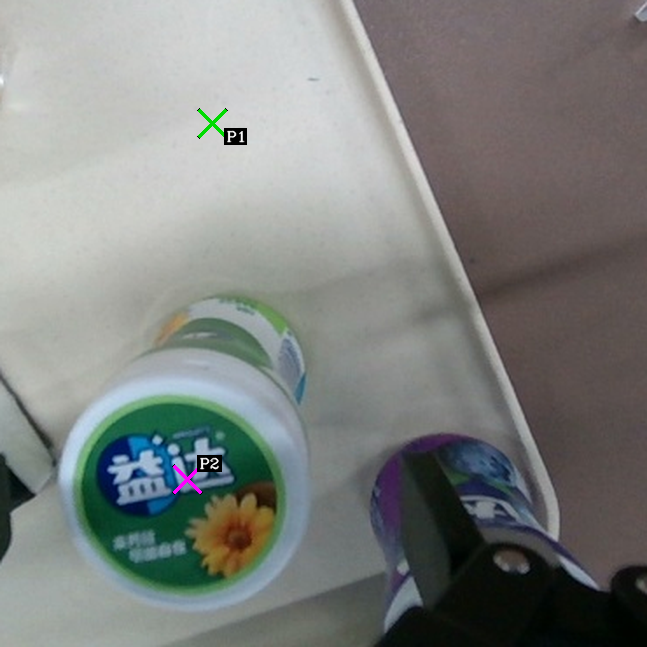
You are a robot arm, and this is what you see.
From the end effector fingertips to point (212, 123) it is eleven centimetres.
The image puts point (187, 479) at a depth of fourteen centimetres.
